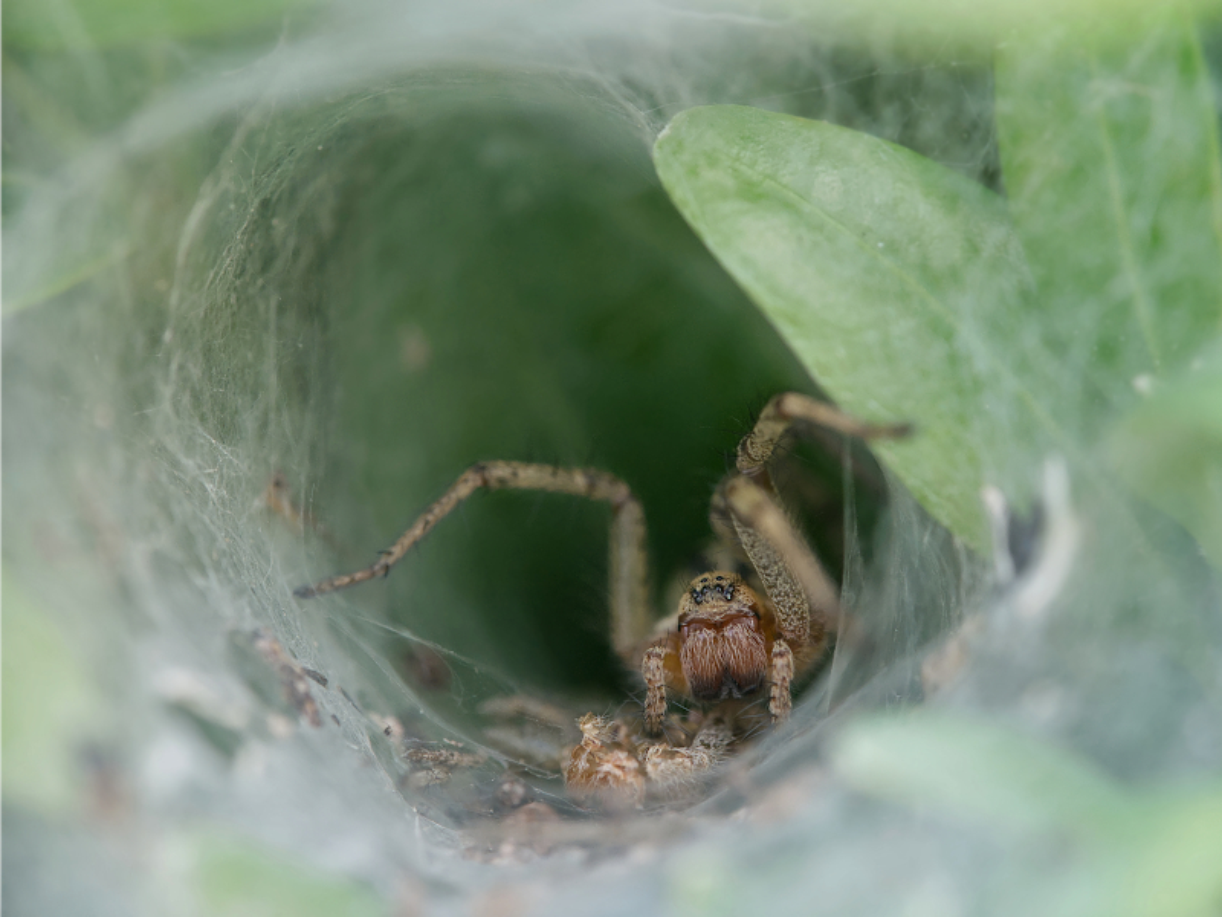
The camera depth at point (1137, 240) is 1.8 inches.
The camera depth at the green leaf at (874, 289) is 1.9 inches.
The camera depth at point (756, 638) is 2.8 inches.
